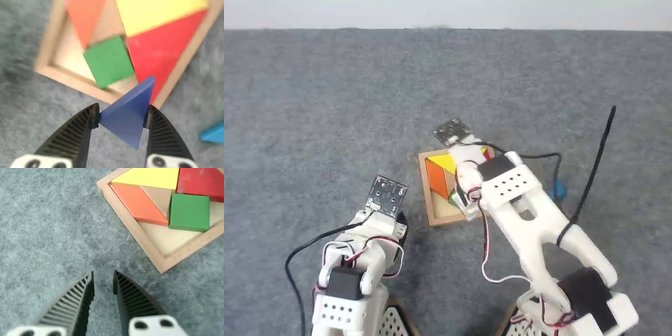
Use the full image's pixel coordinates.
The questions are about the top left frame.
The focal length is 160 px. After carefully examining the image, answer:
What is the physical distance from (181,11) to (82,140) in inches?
4.70

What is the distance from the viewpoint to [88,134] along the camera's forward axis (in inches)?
3.87

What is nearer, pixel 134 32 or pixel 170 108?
pixel 134 32

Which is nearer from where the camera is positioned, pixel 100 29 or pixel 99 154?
pixel 100 29

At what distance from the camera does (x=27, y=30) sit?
13.7 centimetres

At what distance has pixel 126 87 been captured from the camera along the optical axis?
150mm

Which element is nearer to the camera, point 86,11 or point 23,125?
point 86,11

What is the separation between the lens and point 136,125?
0.121 meters

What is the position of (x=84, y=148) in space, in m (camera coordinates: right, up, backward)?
(-0.017, -0.036, -0.090)

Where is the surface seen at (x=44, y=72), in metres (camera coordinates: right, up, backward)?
(-0.064, 0.011, -0.143)

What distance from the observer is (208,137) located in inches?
6.62

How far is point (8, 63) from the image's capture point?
147mm

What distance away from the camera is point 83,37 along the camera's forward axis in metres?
0.133

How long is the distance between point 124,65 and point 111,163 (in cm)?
11.8

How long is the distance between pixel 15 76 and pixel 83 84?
0.066 m

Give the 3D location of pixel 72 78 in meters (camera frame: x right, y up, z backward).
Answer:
(-0.039, 0.005, -0.144)

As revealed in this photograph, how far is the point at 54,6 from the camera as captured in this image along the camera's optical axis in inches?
4.95

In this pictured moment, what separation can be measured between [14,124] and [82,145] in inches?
4.86

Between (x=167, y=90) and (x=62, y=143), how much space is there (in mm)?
103

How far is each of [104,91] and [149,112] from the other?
5.2cm

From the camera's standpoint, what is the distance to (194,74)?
0.151 metres
